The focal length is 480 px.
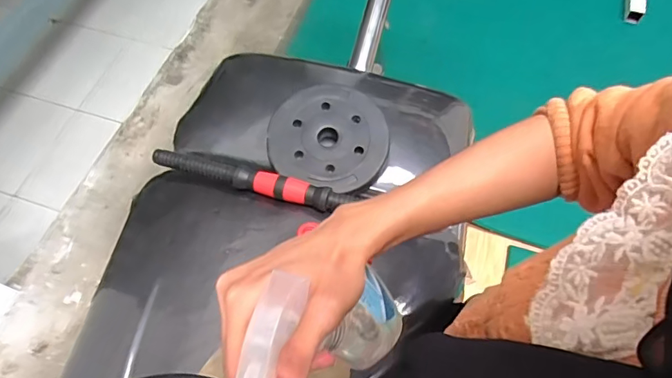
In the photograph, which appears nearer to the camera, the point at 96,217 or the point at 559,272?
the point at 559,272

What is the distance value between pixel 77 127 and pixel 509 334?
1835 millimetres

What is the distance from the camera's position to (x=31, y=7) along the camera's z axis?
1916 mm

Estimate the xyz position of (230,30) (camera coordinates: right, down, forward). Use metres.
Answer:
(-0.360, -0.540, 1.623)

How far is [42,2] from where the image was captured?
1.919m

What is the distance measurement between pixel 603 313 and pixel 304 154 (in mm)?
522

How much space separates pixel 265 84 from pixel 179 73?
84.8cm

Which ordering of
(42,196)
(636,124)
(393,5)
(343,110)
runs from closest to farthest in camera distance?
(636,124) → (343,110) → (393,5) → (42,196)

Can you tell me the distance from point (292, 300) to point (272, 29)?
1515 millimetres

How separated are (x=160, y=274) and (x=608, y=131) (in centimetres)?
51.2

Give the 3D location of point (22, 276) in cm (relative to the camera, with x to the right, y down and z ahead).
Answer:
(-81.3, 22.7, 123.3)

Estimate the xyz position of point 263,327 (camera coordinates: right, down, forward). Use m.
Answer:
(-0.038, 0.072, 0.248)

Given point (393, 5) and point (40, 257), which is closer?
point (40, 257)

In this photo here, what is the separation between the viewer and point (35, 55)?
1.915 metres

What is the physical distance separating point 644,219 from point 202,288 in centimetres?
50.1

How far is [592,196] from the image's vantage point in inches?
13.40

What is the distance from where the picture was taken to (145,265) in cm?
60.8

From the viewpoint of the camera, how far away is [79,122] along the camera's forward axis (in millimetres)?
1737

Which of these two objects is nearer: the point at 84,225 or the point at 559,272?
the point at 559,272

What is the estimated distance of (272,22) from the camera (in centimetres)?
163.3

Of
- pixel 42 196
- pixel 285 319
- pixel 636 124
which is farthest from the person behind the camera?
pixel 42 196

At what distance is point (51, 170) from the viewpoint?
1682 mm

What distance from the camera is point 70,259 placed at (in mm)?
1239
